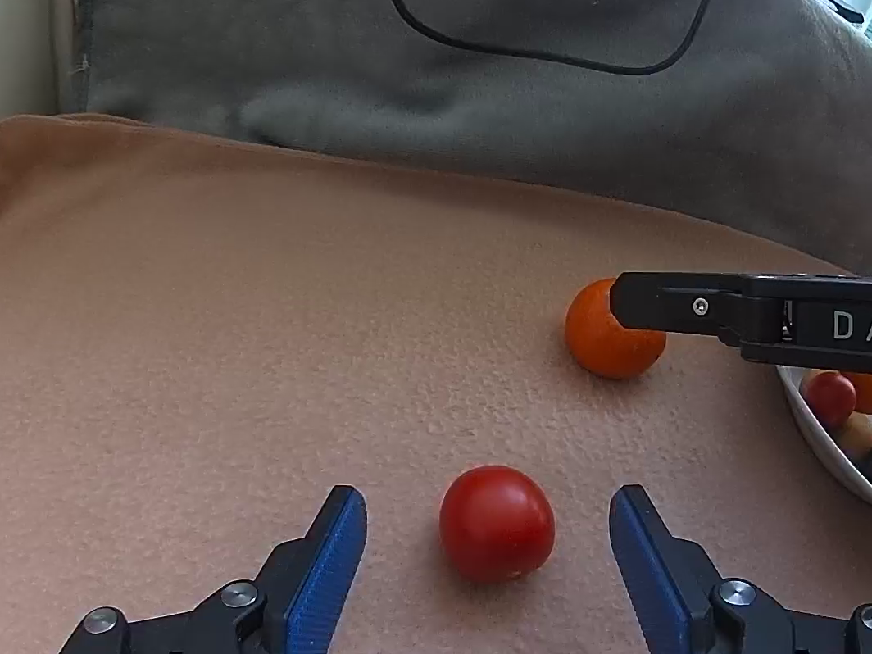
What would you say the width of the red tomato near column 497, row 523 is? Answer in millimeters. 31 mm
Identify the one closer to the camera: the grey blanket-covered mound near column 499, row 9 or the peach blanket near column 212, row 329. the peach blanket
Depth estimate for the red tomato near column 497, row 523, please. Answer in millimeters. 122 mm
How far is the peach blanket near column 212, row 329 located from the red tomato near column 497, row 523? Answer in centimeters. 12.1 cm
